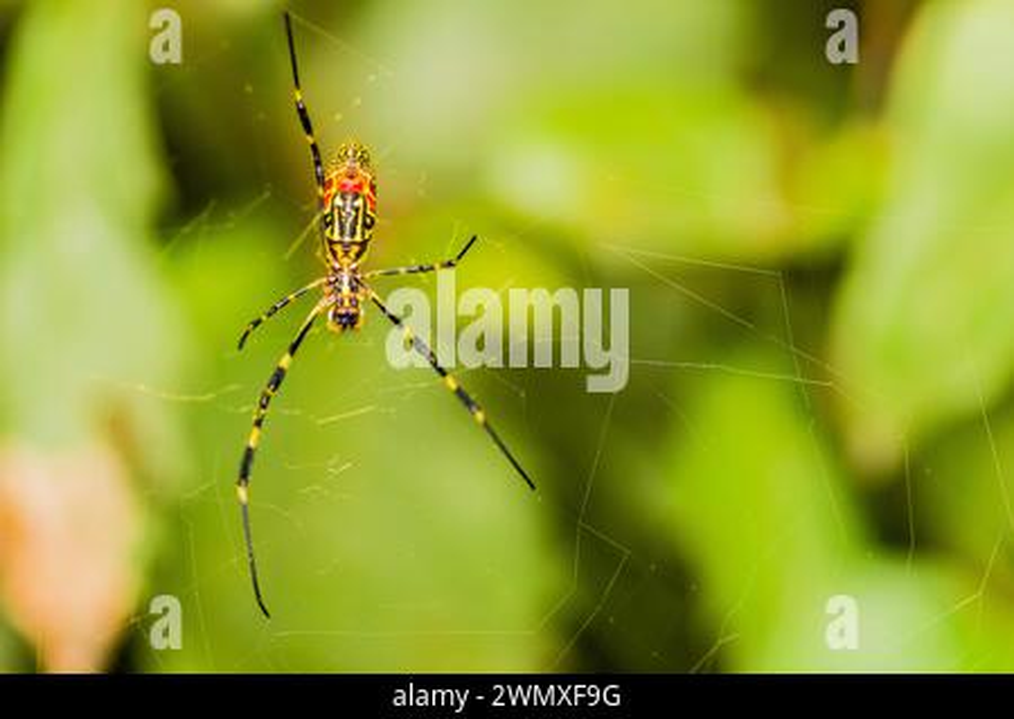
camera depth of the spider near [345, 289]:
20 cm
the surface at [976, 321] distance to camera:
16 cm
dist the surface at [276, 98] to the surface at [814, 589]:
8 cm
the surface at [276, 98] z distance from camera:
20 cm
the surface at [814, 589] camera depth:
17 cm
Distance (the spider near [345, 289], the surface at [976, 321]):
8 cm
